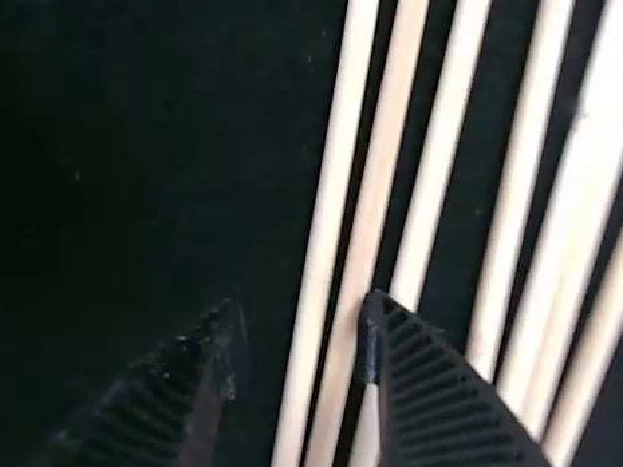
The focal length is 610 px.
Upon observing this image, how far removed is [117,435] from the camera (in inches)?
3.54

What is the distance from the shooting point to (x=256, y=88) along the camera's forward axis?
4.71 inches

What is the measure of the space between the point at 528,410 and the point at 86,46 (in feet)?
0.391

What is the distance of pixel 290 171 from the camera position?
12.3 centimetres

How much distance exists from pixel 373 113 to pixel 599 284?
0.061 m

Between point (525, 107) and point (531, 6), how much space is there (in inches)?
0.76

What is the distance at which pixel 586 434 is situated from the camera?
139 millimetres

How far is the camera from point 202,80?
0.119m

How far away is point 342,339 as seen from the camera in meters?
0.131

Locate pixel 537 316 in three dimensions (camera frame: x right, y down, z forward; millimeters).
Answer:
(48, 18, 130)

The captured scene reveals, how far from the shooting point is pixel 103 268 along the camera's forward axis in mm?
124

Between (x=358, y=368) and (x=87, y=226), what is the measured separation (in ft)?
0.209

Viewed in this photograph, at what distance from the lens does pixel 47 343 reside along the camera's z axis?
0.127m

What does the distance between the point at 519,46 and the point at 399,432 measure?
78 mm

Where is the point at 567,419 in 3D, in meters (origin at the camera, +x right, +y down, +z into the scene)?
(0.056, 0.041, 0.136)

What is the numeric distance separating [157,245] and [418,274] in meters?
0.054

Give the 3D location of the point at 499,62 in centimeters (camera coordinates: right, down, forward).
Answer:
(3.7, -3.4, 12.2)

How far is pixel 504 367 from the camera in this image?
0.437ft
